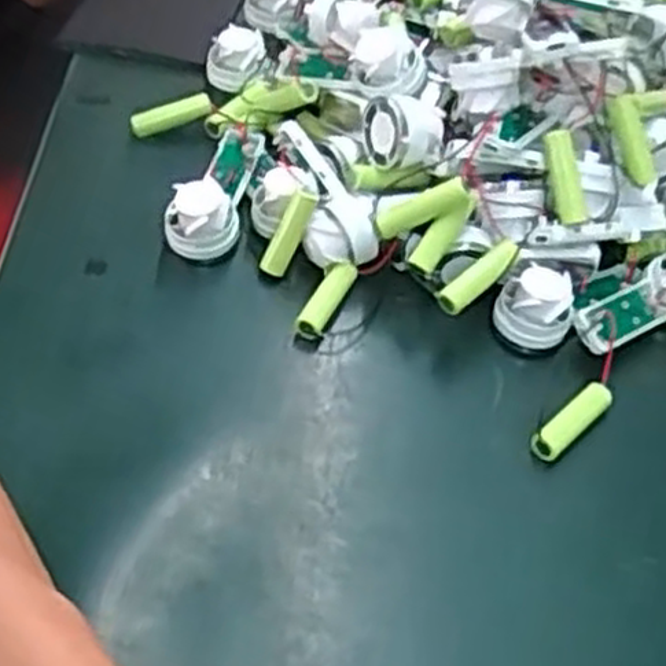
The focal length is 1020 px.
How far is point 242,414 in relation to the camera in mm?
507

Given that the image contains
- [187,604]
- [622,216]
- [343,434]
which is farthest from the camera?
[622,216]

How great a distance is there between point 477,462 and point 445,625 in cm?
8.7

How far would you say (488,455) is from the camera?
0.50 m

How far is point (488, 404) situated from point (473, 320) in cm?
5.5

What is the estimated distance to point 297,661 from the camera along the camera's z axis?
1.408 feet

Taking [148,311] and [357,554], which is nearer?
[357,554]

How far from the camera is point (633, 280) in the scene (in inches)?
22.72

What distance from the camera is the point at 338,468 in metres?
0.49

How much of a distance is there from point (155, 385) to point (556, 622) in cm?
22.2

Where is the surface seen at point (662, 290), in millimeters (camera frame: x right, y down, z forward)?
(178, -23, 554)

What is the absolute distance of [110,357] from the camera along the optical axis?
0.53m

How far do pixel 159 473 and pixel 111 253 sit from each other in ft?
0.50

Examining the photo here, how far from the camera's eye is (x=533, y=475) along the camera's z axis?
0.50m

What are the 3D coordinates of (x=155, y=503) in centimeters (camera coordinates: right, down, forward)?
(-8.0, 7.7, 46.7)

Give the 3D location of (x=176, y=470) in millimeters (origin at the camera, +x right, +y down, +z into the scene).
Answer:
(-73, 64, 479)

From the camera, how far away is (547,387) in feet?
1.74

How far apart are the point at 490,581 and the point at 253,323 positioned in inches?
7.36

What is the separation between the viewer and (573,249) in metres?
0.56

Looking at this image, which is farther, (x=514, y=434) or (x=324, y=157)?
(x=324, y=157)

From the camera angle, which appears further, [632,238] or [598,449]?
[632,238]

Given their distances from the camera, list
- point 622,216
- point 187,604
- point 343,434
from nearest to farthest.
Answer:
point 187,604, point 343,434, point 622,216

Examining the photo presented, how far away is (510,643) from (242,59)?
40.7 cm
